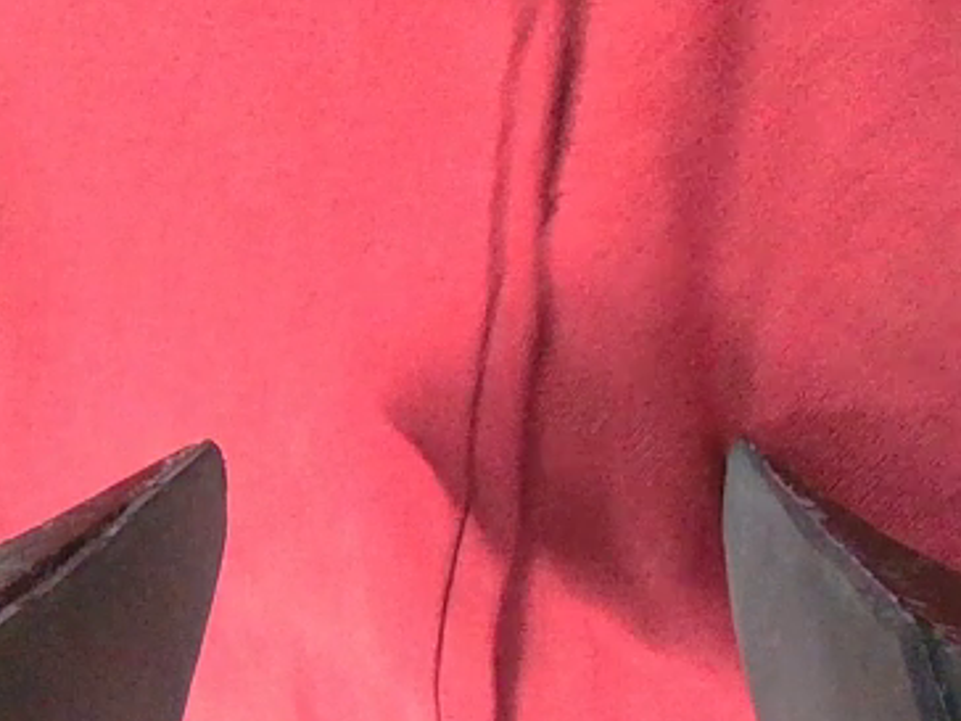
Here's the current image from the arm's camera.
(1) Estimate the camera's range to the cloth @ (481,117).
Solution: ~13.9 centimeters
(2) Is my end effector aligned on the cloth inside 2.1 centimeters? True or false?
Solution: false
